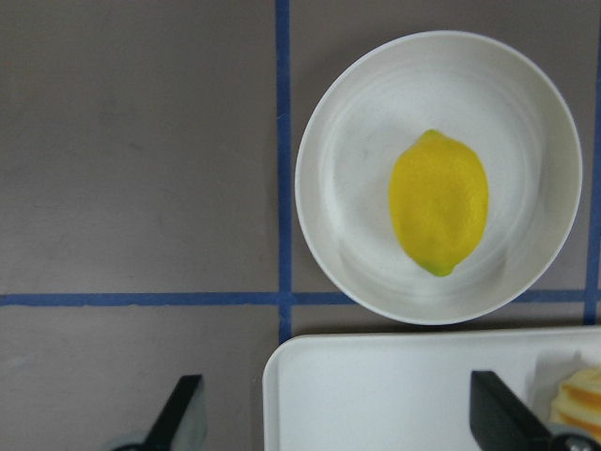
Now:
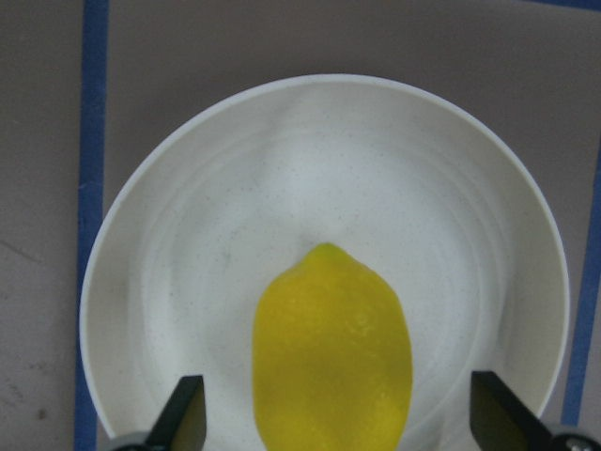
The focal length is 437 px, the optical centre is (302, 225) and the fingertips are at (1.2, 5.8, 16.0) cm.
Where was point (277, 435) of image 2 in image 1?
[415, 225]
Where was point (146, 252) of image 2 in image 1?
[321, 151]
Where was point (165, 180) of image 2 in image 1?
[332, 106]
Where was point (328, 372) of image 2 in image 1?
[441, 190]
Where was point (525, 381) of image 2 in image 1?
[559, 214]
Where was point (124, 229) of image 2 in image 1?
[313, 136]
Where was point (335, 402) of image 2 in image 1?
[447, 205]
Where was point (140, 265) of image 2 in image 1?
[317, 159]
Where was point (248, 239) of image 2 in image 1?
[377, 140]
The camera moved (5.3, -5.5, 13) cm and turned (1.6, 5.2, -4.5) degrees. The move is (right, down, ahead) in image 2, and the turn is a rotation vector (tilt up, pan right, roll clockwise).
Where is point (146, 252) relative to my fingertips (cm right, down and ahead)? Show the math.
In image 1: (321, 151)
Lens distortion: small
Corrected for the turn = (321, 151) rotated by (-1.6, -5.2, 4.5) degrees = (287, 164)
Shift in x = 287 − 146 = 141 px
Pixels from centre = 287 − 302 = -15 px
Depth = (focal length × move right − pixels from centre × move ahead) ÷ shift = (437 × 5.3 − (-15) × 13) ÷ 141 = (2316.1 − (-195)) ÷ 141 = 2511.1 ÷ 141 = 17.8 cm
Right of the camera = (x − centre x) × depth ÷ focal length = (146 − 302) × 17.8 ÷ 437 = -6.4 cm
Down from the camera = (y − centre y) × depth ÷ focal length = (252 − 225) × 17.8 ÷ 437 = 1.1 cm
From the fingertips = (right, down, depth) − fingertips = (-6.4, 1.1, 17.8) − (1.2, 5.8, 16.0) = (-7.6, -4.7, 1.8) cm
Would the fingertips close on that exact spot? no
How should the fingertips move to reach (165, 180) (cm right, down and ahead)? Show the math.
In image 1: (332, 106)
Lens distortion: small
Corrected for the turn = (332, 106) rotated by (-1.6, -5.2, 4.5) degrees = (301, 120)
Shift in x = 301 − 165 = 136 px
Pixels from centre = 301 − 302 = -1 px
Depth = (focal length × move right − pixels from centre × move ahead) ÷ shift = (437 × 5.3 − (-1) × 13) ÷ 136 = (2316.1 − (-13)) ÷ 136 = 2329.1 ÷ 136 = 17.1 cm
Right of the camera = (x − centre x) × depth ÷ focal length = (165 − 302) × 17.1 ÷ 437 = -5.4 cm
Down from the camera = (y − centre y) × depth ÷ focal length = (180 − 225) × 17.1 ÷ 437 = -1.8 cm
From the fingertips = (right, down, depth) − fingertips = (-5.4, -1.8, 17.1) − (1.2, 5.8, 16.0) = (-6.6, -7.6, 1.1) cm
Would the fingertips close on that exact spot? no
